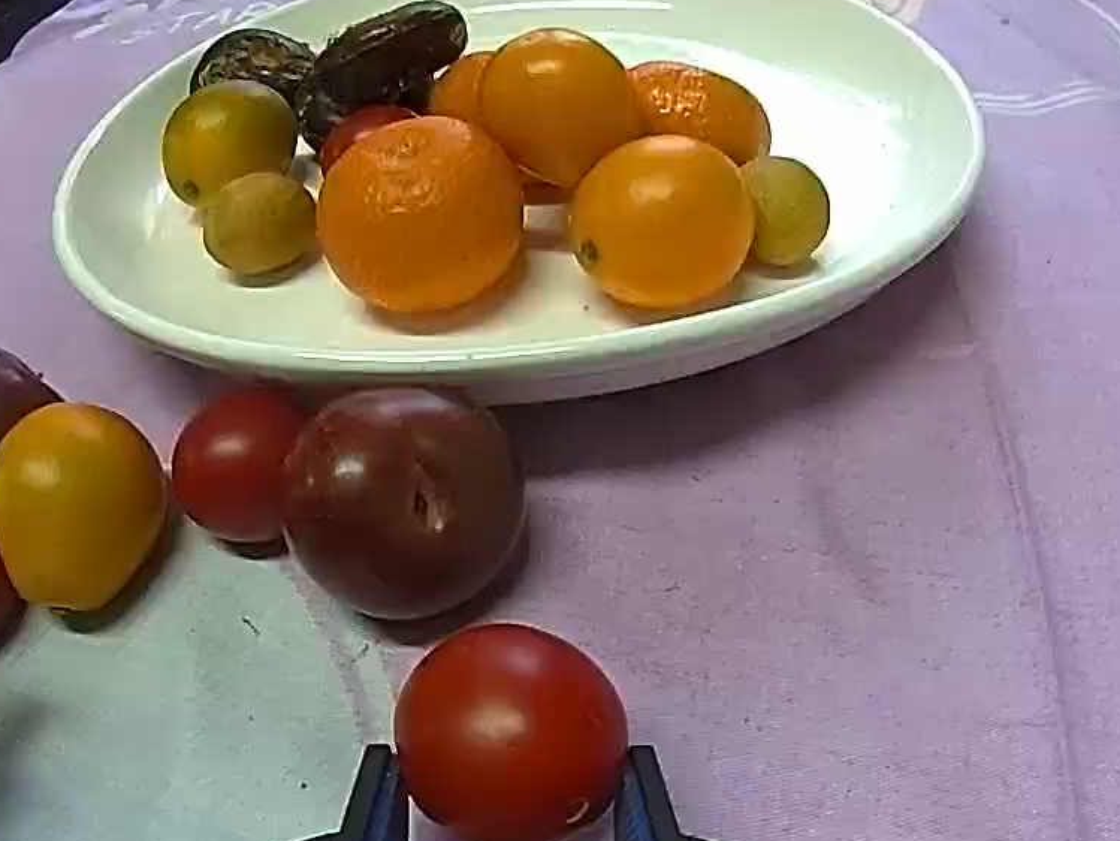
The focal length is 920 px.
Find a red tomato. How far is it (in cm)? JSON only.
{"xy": [510, 734], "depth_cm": 10.9}
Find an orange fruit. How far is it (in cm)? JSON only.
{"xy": [419, 220], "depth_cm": 18.2}
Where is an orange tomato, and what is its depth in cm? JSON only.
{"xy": [561, 105], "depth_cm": 18.4}
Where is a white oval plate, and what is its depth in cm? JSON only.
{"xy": [860, 98], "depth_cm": 24.5}
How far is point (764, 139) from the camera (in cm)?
20.7
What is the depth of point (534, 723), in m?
0.109
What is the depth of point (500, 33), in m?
0.301
